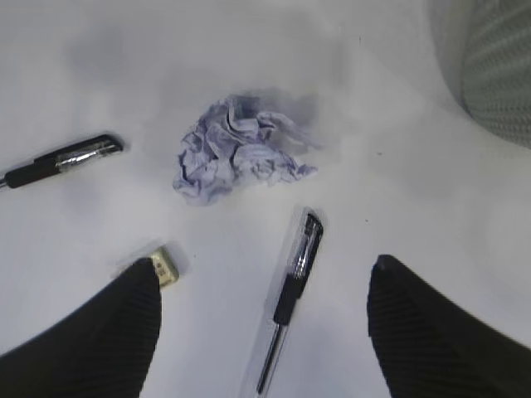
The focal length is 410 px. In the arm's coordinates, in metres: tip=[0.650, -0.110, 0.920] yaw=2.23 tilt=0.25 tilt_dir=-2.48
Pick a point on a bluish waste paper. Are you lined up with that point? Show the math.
Bluish waste paper: at (236, 145)
Going straight down, the gripper lands at: (259, 187)
Gap right in the picture: about -0.012 m
Gap up in the picture: about 0.029 m
Picture right, in the arm's axes = (cos(yaw), sin(yaw)) = (cos(2.23), sin(2.23)) = (-0.612, 0.790)
Picture up, in the arm's axes = (-sin(yaw), cos(yaw)) = (-0.790, -0.612)
Move = gap right * picture right + gap up * picture up = -0.012 * (-0.612, 0.790) + 0.029 * (-0.790, -0.612) = (-0.016, -0.027) m
New position = tip + move = (0.650, -0.110) + (-0.016, -0.027) = (0.634, -0.137) m
Distance to move = sqrt((-0.016)^2 + (-0.027)^2) = 0.031 m
Lined up (within 0.02 m)? 0.031 >= 0.02, so no
